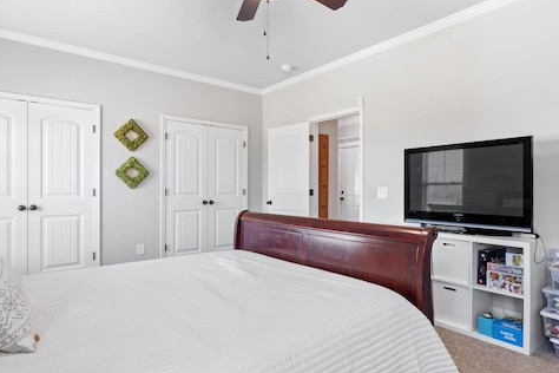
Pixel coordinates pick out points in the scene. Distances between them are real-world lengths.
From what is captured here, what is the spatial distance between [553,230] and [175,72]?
4.29 metres

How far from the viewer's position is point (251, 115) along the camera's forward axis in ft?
17.2

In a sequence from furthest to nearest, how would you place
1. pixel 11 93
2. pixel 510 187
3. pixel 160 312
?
pixel 11 93
pixel 510 187
pixel 160 312

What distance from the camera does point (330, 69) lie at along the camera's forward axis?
4161mm

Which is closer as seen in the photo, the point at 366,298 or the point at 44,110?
the point at 366,298

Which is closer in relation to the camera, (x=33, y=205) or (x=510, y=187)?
(x=510, y=187)

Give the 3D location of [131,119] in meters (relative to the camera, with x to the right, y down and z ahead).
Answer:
(-1.74, -0.79, 4.11)

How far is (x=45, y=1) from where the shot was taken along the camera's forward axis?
2.83 meters

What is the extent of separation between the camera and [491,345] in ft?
8.07

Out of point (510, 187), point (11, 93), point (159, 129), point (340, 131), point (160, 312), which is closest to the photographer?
point (160, 312)

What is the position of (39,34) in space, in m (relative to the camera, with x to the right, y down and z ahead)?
(-2.37, -1.51, 3.46)

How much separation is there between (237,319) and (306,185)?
11.0 feet

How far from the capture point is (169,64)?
13.9ft

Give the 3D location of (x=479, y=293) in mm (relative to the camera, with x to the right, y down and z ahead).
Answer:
(1561, 828, 2635)

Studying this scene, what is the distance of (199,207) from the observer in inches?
184

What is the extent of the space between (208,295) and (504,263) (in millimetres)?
2272

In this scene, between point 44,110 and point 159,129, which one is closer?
point 44,110

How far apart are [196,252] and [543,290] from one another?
12.1 ft

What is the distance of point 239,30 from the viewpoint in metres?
3.28

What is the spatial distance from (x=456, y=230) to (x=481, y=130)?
0.87 meters

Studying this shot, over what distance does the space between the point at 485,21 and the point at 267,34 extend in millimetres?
1955

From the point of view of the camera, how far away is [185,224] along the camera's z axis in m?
4.55

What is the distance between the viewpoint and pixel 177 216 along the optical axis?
4.48m
